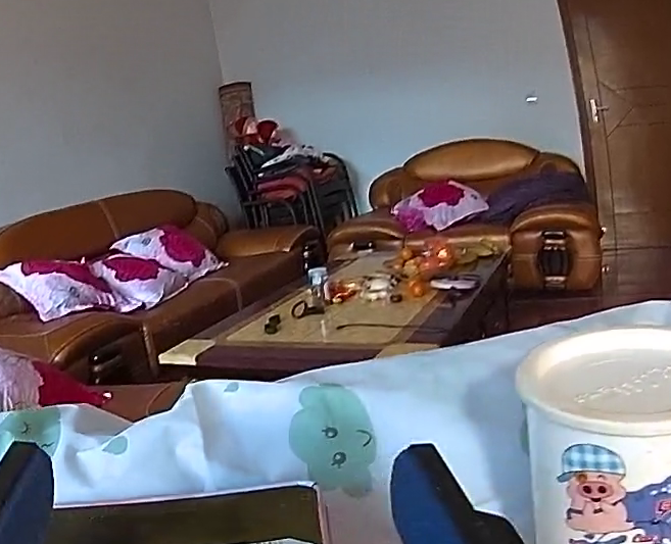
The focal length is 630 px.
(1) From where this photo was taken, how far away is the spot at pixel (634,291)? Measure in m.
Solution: 3.33
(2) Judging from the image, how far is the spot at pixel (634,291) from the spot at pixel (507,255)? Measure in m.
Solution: 1.35
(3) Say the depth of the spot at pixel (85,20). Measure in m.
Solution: 3.43
